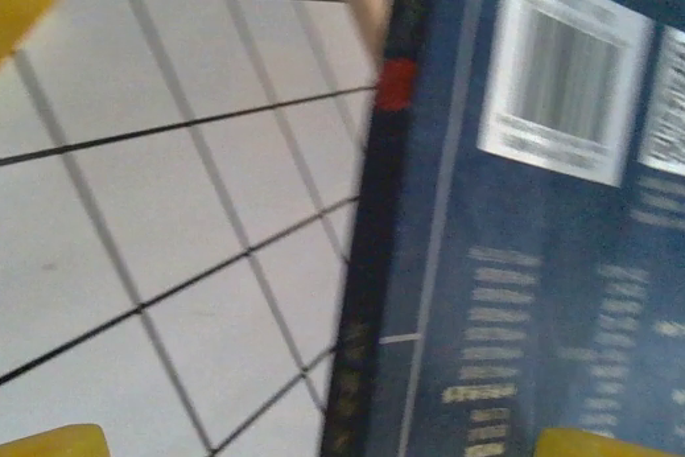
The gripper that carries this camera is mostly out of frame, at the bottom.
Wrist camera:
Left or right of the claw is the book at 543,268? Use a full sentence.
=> In this image, the book at 543,268 sits on the gripper's right.
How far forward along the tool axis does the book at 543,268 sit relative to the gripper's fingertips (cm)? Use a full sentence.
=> The along-axis distance from the fingertips to the book at 543,268 works out to 1.1 cm.
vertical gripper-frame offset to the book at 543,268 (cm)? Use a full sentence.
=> In the wrist view, the vertical jog that puts the tool tip in line with the book at 543,268 is 3.1 cm up.
